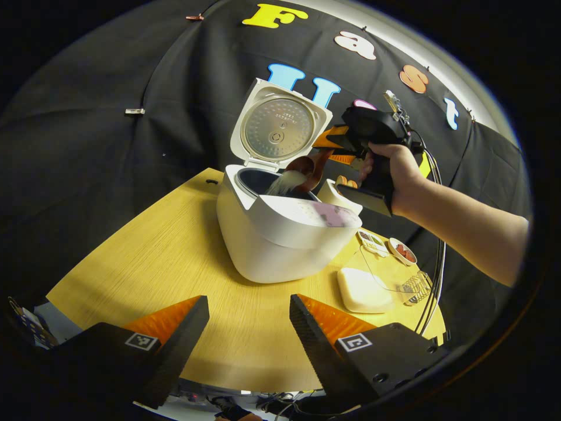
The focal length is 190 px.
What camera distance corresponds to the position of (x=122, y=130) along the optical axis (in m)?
0.478

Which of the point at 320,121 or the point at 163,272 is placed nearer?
the point at 163,272

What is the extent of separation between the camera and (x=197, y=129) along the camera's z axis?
0.655 m

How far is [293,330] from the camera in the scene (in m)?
0.268

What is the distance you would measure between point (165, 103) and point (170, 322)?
86.1 centimetres

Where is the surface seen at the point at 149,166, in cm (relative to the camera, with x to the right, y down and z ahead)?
(-56.6, -22.8, 65.9)

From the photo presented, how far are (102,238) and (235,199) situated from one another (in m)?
0.780

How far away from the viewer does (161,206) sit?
1.352 ft

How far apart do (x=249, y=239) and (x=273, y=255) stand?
46 millimetres

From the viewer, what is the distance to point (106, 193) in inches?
20.77

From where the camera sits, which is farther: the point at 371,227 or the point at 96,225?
the point at 371,227

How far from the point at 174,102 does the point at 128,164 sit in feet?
1.220

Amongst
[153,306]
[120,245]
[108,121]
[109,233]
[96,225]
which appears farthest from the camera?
[109,233]

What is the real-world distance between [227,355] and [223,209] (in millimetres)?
328

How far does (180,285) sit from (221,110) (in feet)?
2.352

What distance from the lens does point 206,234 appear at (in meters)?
0.401

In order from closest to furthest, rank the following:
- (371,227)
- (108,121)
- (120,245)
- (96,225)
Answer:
(120,245), (108,121), (96,225), (371,227)

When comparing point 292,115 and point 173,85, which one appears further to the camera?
point 173,85

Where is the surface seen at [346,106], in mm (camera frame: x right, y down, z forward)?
(322, -519, 682)

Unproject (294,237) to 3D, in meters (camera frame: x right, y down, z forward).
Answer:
(0.020, 0.042, 0.257)

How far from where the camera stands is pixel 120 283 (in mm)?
193

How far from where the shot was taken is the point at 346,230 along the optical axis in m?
0.300

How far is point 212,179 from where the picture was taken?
664mm
